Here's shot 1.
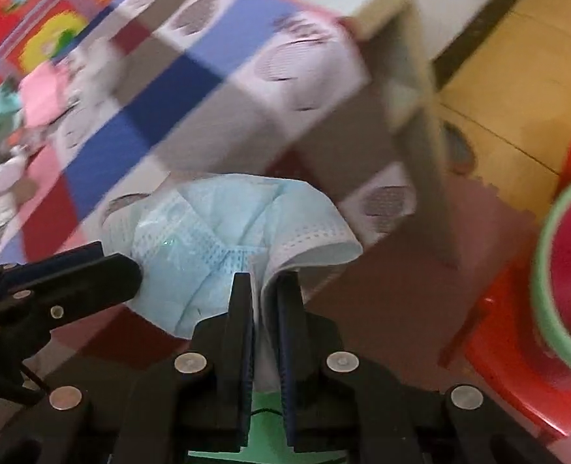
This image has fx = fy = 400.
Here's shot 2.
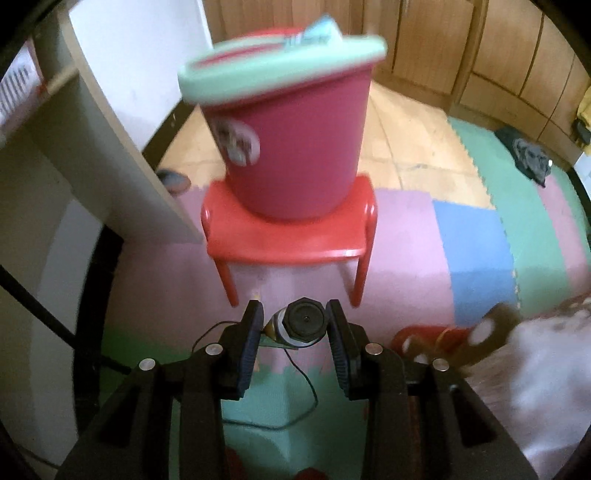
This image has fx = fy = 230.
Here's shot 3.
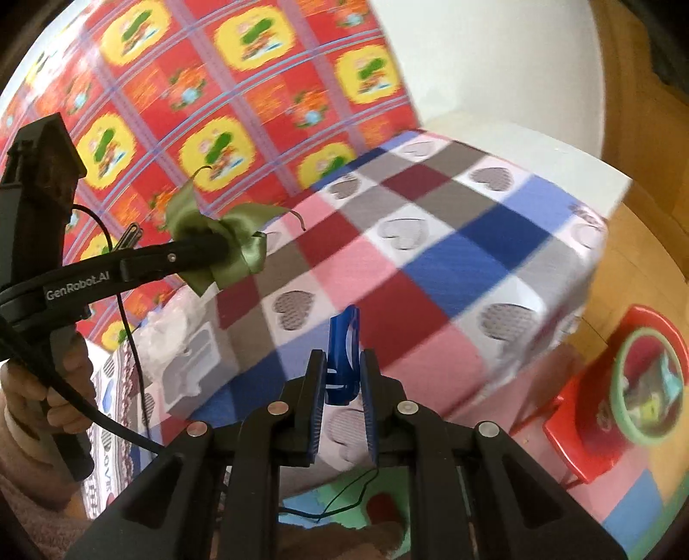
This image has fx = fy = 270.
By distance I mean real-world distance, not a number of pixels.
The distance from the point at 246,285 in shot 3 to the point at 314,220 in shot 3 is 13 centimetres.
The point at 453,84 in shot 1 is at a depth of 101 centimetres.
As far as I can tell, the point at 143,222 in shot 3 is 32 centimetres from the camera.
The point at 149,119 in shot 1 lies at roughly 27 centimetres from the camera.
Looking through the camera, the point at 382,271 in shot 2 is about 57 centimetres away.
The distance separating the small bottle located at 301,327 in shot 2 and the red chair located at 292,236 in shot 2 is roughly 24 centimetres.
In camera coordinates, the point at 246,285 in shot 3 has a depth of 34 centimetres.
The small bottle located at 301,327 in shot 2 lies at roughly 9 centimetres from the camera.
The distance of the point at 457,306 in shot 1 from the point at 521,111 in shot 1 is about 54 centimetres.
